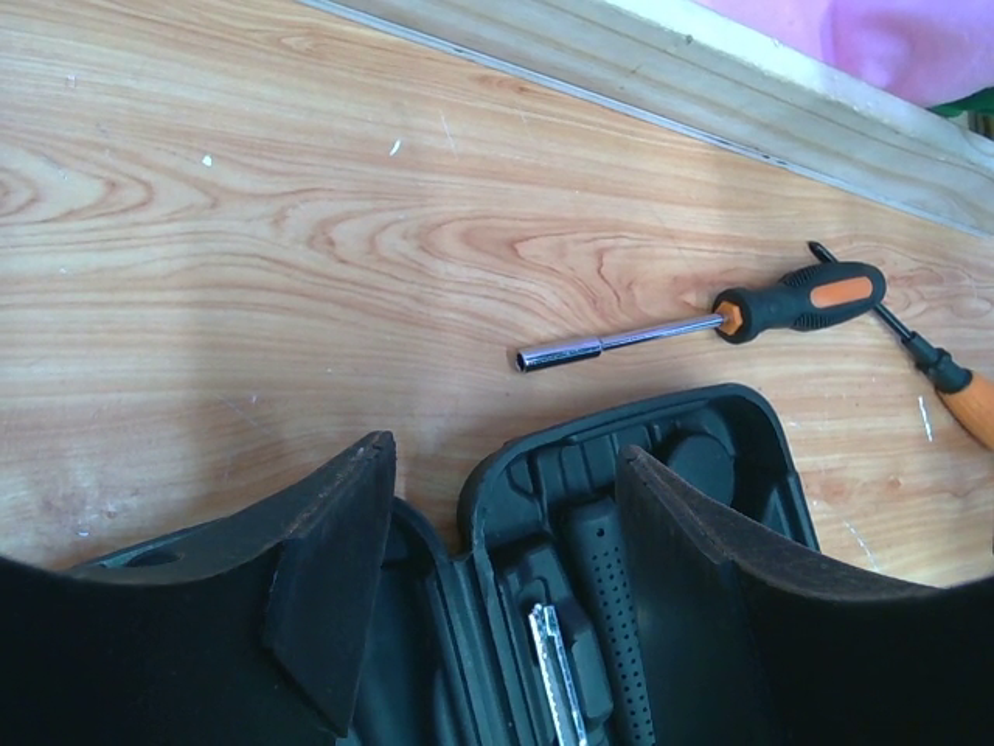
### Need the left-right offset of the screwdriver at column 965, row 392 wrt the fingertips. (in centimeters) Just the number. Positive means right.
+25.1

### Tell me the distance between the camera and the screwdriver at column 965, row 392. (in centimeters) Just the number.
33.1

